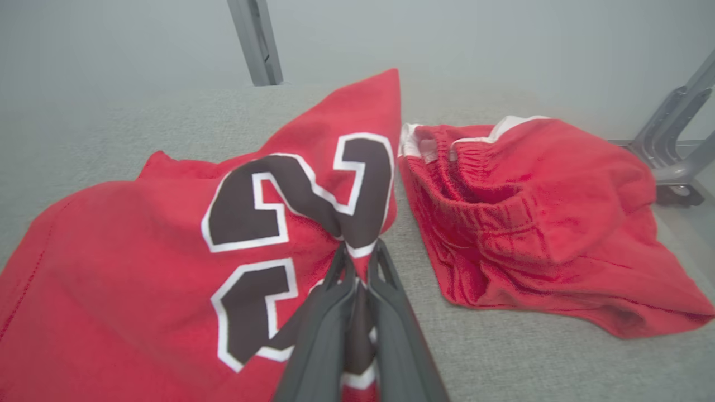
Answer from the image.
Point (231, 33) or point (506, 197), which one's closer?
Options: point (231, 33) | point (506, 197)
=> point (506, 197)
Depth reading at point (163, 58)?
Options: 360 millimeters | 559 millimeters
=> 559 millimeters
Between point (386, 33) and the shorts at (536, 211), which is nearer the lens?
Options: the shorts at (536, 211) | point (386, 33)
=> the shorts at (536, 211)
Please tell me the depth of point (192, 84) as seen from the camera.
Options: 599 millimeters | 370 millimeters
=> 599 millimeters
How far away from the viewer does point (553, 25) sit?
Options: 531 millimeters | 1074 millimeters
=> 531 millimeters
How far off is point (614, 214) from whoever took this picture?
Options: 137 millimeters | 417 millimeters | 239 millimeters
=> 137 millimeters
How far is it from the shorts at (536, 211) over to point (231, 33)?
Options: 337 millimeters | 177 millimeters | 642 millimeters | 93 millimeters
=> 642 millimeters
